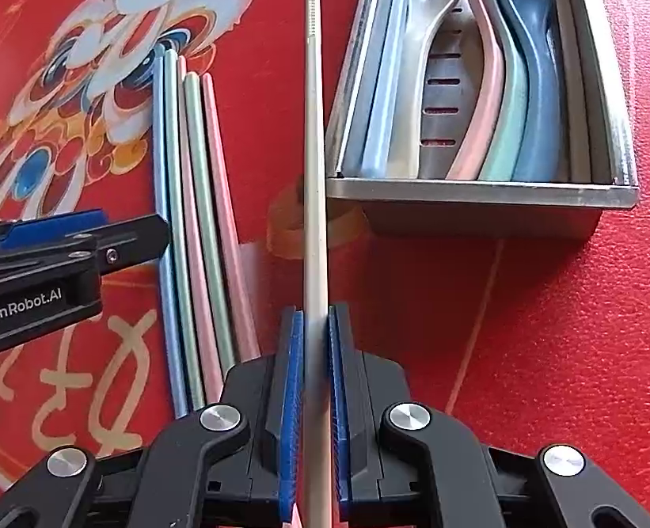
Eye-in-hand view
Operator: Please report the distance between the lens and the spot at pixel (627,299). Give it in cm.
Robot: roughly 14.2 centimeters
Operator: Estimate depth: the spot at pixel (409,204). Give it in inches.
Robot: roughly 5.5 inches
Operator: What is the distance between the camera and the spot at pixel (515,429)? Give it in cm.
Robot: roughly 14.1 centimeters
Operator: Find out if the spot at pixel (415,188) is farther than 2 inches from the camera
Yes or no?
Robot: yes
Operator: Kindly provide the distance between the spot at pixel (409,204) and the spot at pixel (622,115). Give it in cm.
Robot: roughly 7.2 centimeters
